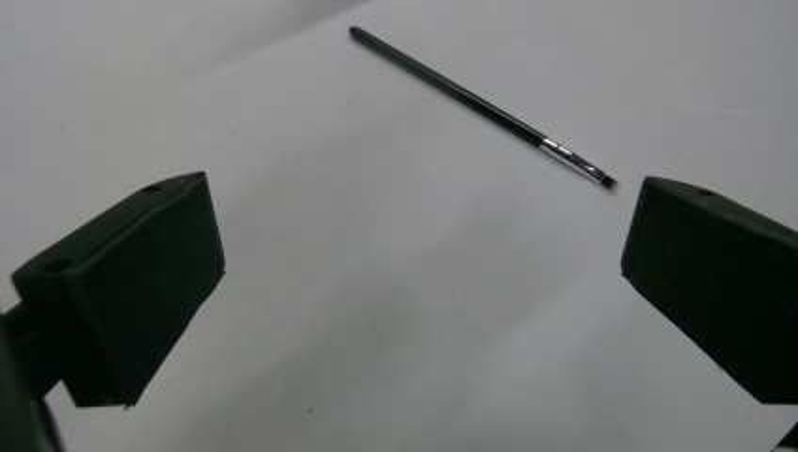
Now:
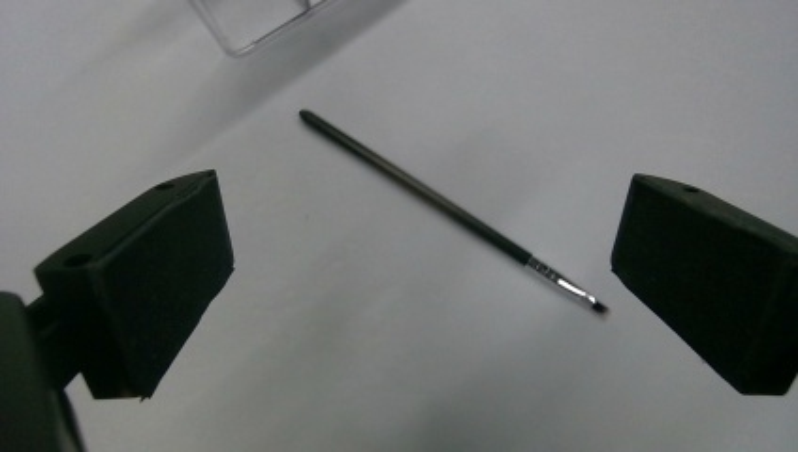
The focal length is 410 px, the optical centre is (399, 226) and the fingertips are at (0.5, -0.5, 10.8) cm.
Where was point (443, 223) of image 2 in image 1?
[477, 119]
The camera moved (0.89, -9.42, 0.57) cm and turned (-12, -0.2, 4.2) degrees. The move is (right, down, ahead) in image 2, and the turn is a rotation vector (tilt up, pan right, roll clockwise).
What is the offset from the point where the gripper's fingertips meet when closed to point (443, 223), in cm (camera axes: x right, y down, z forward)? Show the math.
In image 1: (477, 119)
Lens distortion: small
Corrected for the turn = (477, 119) rotated by (12, 0.2, -4.2) degrees = (473, 14)
Shift in y = 14 - 223 = -209 px
Pixels from centre = 14 - 226 = -212 px
Depth = (focal length * move down - pixels from centre * move ahead) / shift = (410 * (-9.42) - (-212) * 0.57) / (-209) = (-3862.2 - (-120.84)) / (-209) = -3741.36 / (-209) = 17.9 cm
Right of the camera = (x - centre x) * depth / focal length = (443 - 399) * 17.9 / 410 = 1.9 cm
Down from the camera = (y - centre y) * depth / focal length = (223 - 226) * 17.9 / 410 = -0.1 cm
Offset = (right, down, depth) - fingertips = (1.9, -0.1, 17.9) - (0.5, -0.5, 10.8) = (1.4, 0.4, 7.1) cm
Between the fingers? no
